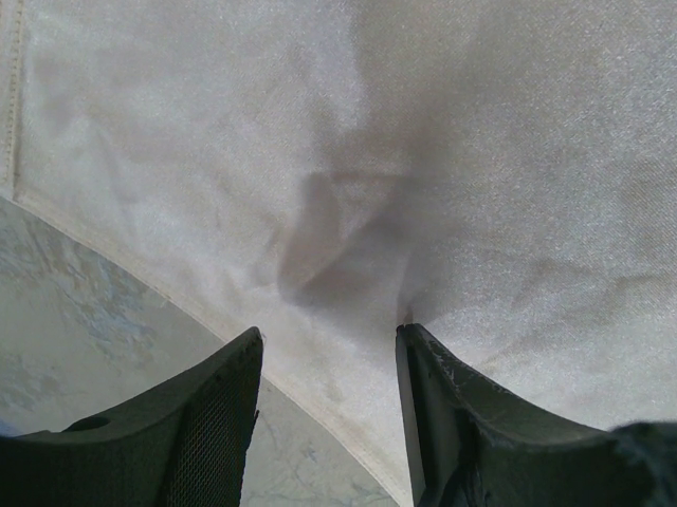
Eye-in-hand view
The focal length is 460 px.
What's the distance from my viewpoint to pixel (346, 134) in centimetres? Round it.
12
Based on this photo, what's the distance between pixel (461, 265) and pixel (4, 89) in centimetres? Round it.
15
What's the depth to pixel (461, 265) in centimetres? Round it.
13
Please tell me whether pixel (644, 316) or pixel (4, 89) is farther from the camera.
pixel (4, 89)
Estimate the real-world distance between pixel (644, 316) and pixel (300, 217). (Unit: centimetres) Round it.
10
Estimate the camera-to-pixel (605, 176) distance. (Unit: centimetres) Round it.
10
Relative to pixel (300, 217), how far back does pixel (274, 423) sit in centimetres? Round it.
8
